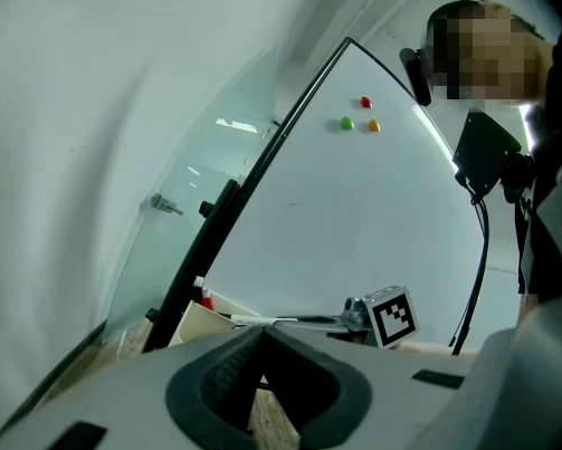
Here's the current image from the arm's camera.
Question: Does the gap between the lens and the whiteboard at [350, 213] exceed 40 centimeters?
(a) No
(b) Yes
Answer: (a)

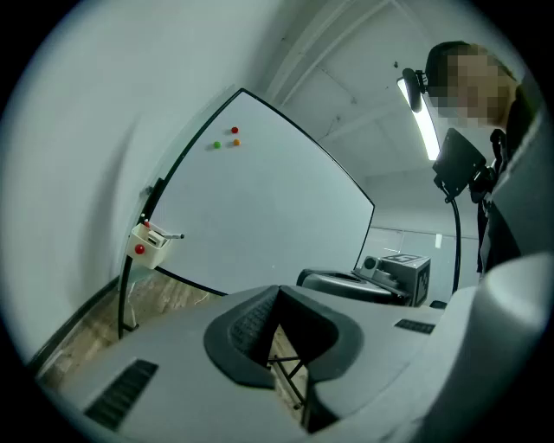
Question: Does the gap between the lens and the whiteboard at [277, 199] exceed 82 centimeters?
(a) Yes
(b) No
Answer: (b)

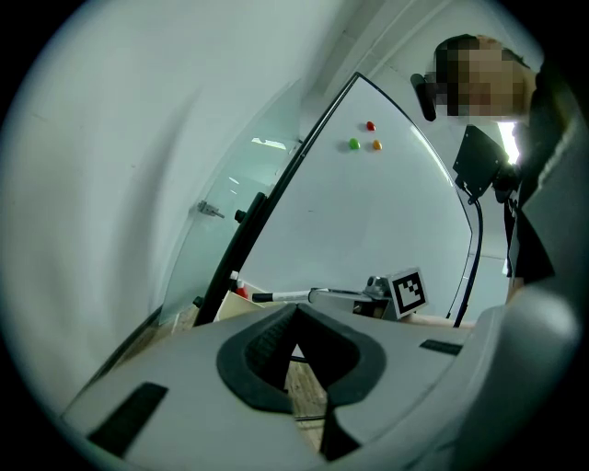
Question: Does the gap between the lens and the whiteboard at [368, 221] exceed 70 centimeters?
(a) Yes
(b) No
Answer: (b)

